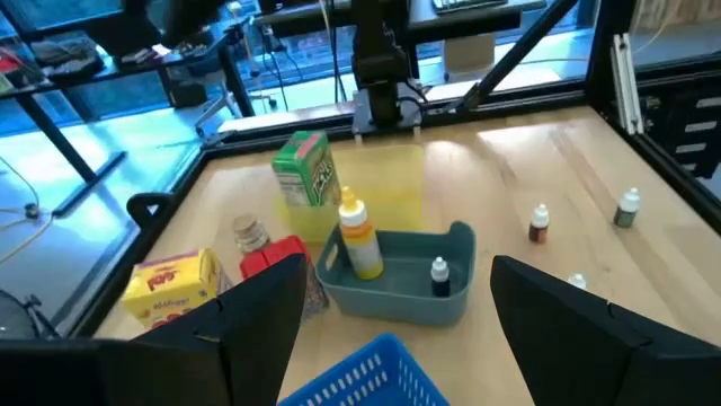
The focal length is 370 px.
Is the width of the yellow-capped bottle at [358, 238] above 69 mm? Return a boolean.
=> False
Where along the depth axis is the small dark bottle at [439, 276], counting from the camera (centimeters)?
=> 36.6 cm
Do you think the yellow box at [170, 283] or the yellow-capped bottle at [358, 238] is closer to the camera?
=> The yellow box
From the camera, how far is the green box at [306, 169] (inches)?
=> 17.0 in
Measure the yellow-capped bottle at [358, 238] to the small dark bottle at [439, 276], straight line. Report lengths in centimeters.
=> 9.1 cm
